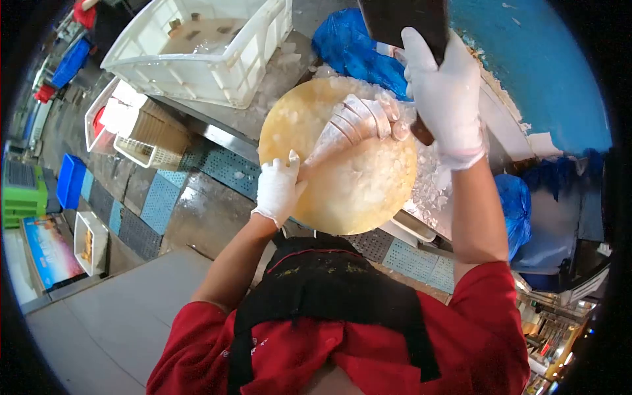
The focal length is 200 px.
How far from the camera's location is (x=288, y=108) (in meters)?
0.456

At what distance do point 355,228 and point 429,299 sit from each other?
0.898 ft

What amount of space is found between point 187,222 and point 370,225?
4.119ft

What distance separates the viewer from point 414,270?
4.106ft

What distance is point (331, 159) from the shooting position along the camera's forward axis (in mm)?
453

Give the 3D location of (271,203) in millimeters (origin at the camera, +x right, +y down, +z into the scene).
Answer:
(-67, 7, 361)

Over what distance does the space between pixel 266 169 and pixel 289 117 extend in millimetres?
153

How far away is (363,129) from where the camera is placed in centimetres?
43.9

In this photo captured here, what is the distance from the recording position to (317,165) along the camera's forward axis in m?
0.451

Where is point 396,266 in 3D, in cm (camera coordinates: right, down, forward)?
(60.3, 46.8, 124.9)

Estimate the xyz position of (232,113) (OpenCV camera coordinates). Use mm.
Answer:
(-205, -229, 481)

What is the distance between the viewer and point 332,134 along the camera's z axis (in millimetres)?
437

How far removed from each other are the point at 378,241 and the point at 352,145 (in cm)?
94.3

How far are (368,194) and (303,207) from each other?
0.516 ft

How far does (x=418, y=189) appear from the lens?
20.43 inches

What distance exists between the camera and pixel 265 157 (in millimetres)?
451

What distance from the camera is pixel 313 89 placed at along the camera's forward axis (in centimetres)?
46.0
